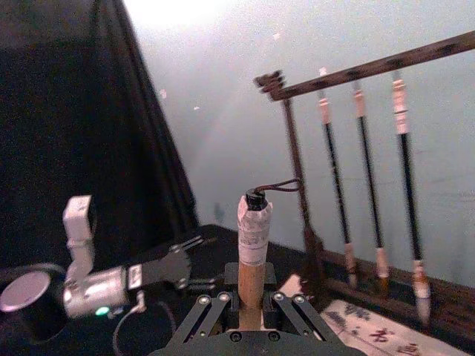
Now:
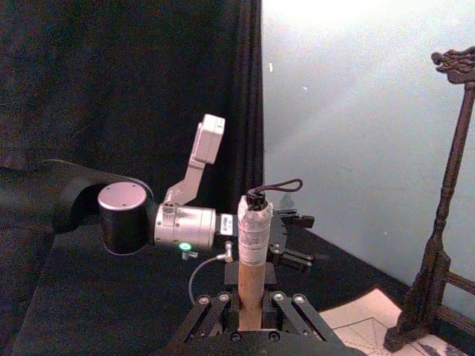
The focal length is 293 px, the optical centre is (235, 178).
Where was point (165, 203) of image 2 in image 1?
[67, 283]
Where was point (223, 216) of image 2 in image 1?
[130, 269]
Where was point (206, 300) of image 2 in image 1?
on the gripper
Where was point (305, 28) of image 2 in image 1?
[177, 53]
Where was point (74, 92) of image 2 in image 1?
out of view
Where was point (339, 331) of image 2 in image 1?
hidden
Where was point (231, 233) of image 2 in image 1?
[140, 283]
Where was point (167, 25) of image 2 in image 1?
[45, 85]
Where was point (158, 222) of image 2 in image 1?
[68, 301]
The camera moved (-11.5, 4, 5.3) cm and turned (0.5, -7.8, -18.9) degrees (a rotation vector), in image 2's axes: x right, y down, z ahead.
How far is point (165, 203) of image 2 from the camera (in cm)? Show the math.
Same point in image 1: (67, 283)
Lens distortion: small
Corrected for the turn = (67, 283) rotated by (-0.5, 7.8, 18.9) degrees = (93, 229)
Parallax in x = 93 - 165 = -72 px
Pixels from centre = 93 - 235 = -142 px
Depth = (focal length * move right - pixels from centre * move ahead) / parallax = (293 * (-11.5) - (-142) * 5.3) / (-72) = (-3369.5 - (-752.6)) / (-72) = -2616.9 / (-72) = 36.3 cm
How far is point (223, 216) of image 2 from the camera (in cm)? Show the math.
Same point in image 1: (130, 269)
Lens distortion: small
Corrected for the turn = (130, 269) rotated by (-0.5, 7.8, 18.9) degrees = (150, 237)
Parallax in x = 150 - 223 = -73 px
Pixels from centre = 150 - 235 = -85 px
Depth = (focal length * move right - pixels from centre * move ahead) / parallax = (293 * (-11.5) - (-85) * 5.3) / (-73) = (-3369.5 - (-450.5)) / (-73) = -2919 / (-73) = 40.0 cm
